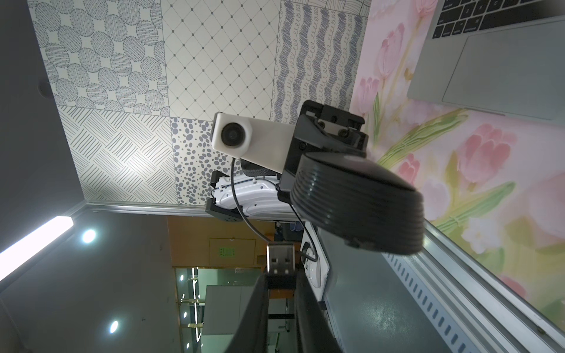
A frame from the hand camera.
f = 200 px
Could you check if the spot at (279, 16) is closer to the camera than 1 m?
yep
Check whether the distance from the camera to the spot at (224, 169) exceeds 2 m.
nope
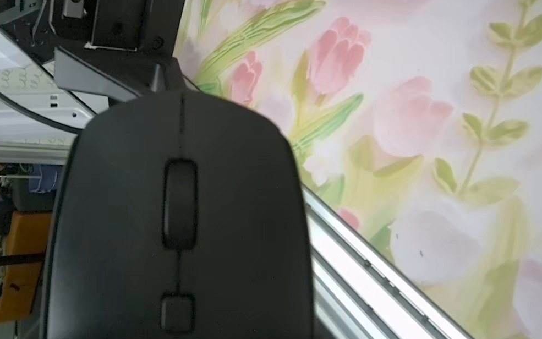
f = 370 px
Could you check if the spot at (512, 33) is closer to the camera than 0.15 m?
nope
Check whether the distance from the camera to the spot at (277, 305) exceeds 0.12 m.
nope
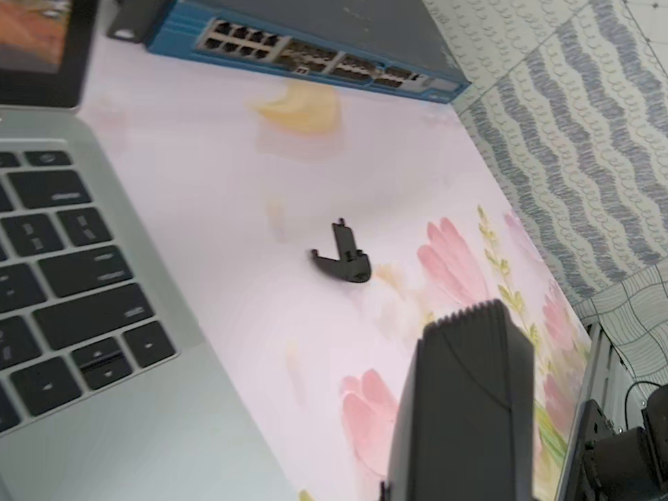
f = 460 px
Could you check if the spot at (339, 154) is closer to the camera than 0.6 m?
yep
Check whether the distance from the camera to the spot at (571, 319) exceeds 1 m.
nope
